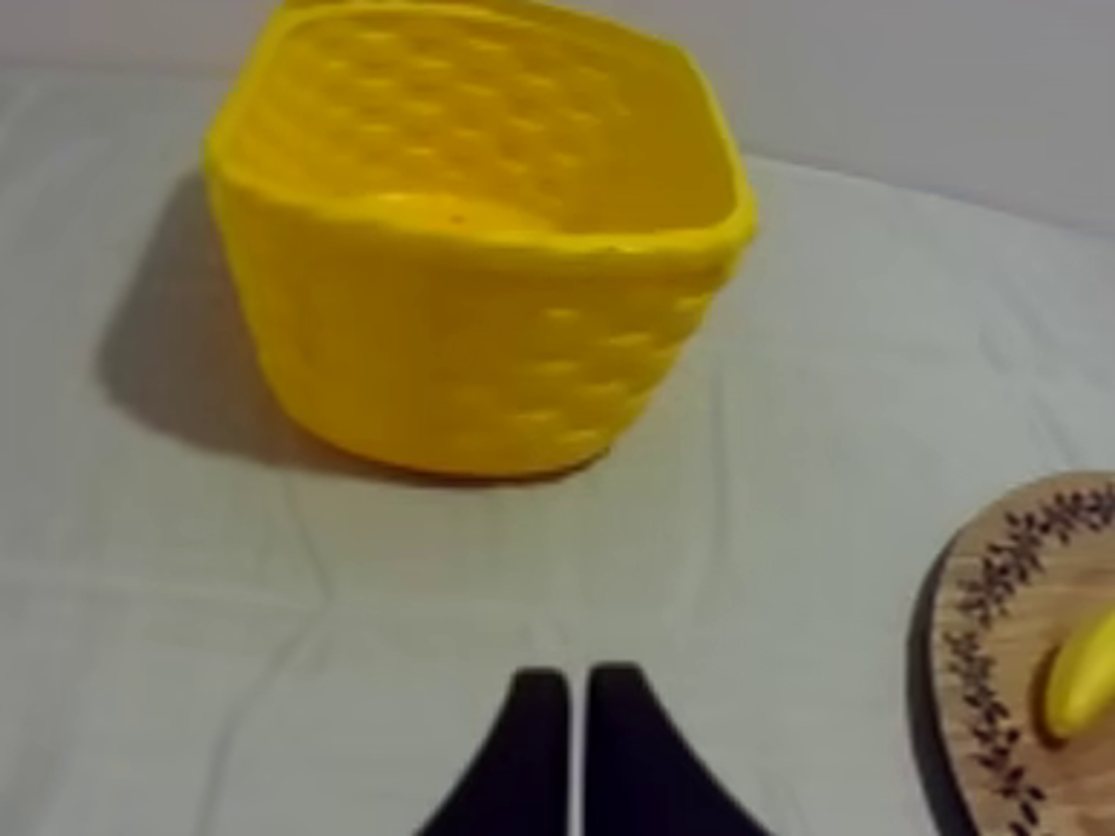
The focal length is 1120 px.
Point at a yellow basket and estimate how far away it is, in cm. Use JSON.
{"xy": [577, 203], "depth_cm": 52.9}
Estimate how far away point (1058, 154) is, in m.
0.692
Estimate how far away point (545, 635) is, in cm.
37.0
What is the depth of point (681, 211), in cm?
43.8
